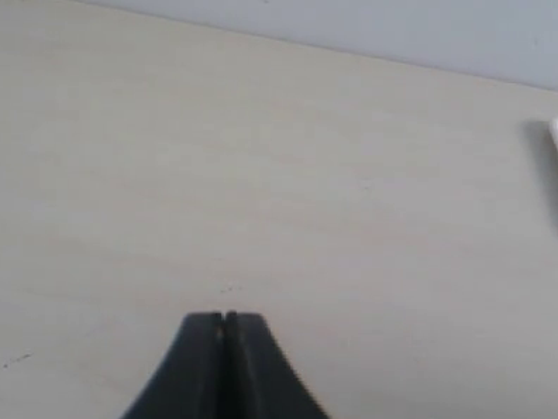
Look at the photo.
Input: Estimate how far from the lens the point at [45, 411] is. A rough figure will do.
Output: Depth: 299 mm.
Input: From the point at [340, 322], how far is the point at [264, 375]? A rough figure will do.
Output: Straight line: 288 mm.
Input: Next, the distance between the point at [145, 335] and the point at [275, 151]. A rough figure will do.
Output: It comes to 196 mm.
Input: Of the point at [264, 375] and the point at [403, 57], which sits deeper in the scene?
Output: The point at [403, 57] is deeper.
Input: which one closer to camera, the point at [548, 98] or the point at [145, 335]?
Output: The nearer one is the point at [145, 335].
